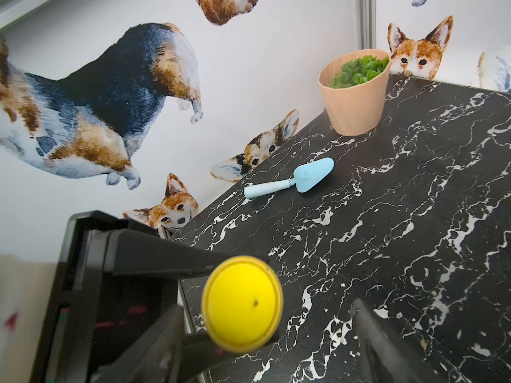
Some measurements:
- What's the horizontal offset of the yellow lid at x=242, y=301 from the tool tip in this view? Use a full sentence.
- In the left-right direction, the yellow lid at x=242, y=301 is displaced from the claw by 0.012 m to the left.
